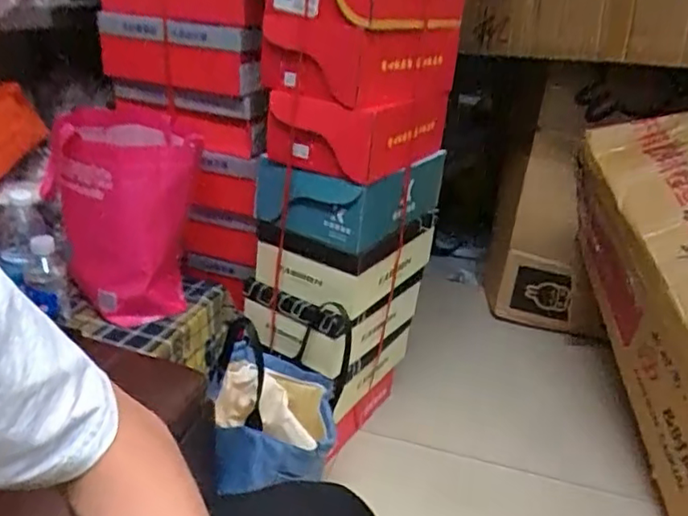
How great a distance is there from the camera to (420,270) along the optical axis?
1.196 meters

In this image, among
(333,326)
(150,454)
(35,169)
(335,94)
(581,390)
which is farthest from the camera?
(581,390)

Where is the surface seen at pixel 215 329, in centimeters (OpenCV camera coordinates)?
(-25.3, 14.1, 118.3)

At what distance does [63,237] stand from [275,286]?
368 millimetres

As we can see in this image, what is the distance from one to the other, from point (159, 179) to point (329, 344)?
395 millimetres

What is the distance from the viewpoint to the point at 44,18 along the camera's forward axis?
3.848 feet

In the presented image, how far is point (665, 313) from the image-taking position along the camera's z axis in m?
0.952

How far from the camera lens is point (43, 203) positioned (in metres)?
1.010

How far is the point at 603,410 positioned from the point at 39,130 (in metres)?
1.352

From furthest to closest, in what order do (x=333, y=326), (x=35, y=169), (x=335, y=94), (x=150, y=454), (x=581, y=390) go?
(x=581, y=390), (x=35, y=169), (x=333, y=326), (x=335, y=94), (x=150, y=454)

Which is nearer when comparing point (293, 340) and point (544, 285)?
point (293, 340)

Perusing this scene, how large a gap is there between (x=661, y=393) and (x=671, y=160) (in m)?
0.397

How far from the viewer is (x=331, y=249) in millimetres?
1016

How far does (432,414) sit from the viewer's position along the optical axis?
1.383 m

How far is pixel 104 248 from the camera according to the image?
99.6 centimetres

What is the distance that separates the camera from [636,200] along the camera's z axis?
3.419 feet

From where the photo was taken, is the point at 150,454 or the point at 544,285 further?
the point at 544,285

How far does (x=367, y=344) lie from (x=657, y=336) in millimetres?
495

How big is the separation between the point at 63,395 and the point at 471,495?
1007 mm

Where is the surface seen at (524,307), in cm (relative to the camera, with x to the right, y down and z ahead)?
(48.8, 13.5, 163.4)

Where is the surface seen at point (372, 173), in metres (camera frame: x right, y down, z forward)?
(0.053, -0.154, 1.102)

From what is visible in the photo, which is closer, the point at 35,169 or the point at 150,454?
the point at 150,454

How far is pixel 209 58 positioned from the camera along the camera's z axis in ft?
3.597
